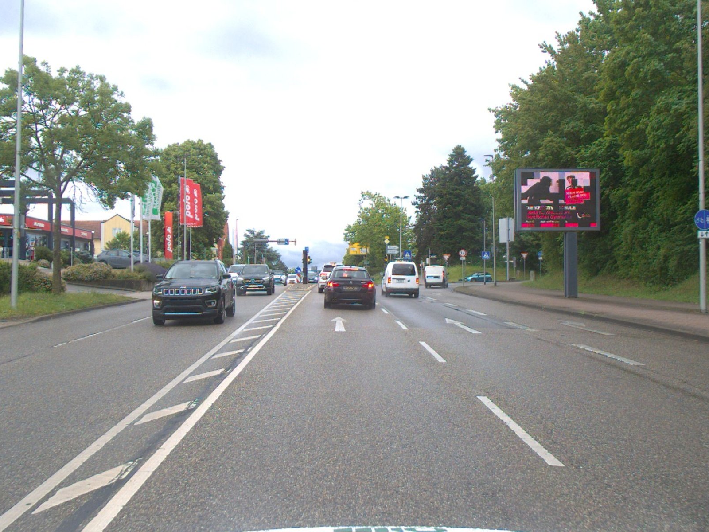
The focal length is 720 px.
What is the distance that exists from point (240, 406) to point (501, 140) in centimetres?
5055

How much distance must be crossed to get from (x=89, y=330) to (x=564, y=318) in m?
13.6

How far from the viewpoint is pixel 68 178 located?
29.0 m

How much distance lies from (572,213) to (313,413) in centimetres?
2845

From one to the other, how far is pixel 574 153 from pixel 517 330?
26073 millimetres

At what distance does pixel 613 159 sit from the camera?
4146 centimetres

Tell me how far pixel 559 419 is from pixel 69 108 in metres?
22.5

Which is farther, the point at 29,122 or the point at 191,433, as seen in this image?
the point at 29,122

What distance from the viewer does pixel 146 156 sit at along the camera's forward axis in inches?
1043

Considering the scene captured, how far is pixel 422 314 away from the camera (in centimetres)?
2375

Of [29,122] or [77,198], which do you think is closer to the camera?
[29,122]

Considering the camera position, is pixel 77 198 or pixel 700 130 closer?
pixel 700 130

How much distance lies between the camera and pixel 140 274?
46.2m

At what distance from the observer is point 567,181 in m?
33.5

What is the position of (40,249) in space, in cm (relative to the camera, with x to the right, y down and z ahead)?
(-2840, -139, 6466)

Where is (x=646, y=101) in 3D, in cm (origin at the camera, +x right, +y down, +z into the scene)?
(1258, -676, 3084)

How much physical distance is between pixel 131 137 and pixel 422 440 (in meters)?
21.7

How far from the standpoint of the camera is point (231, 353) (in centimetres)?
1242

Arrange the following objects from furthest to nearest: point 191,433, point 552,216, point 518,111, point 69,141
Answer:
1. point 518,111
2. point 552,216
3. point 69,141
4. point 191,433

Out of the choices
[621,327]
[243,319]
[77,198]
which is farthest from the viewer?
[77,198]

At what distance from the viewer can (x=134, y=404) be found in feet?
26.0

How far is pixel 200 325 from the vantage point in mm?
18591

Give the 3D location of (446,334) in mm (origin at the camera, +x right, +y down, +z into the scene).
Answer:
(2120, 1496, 16527)
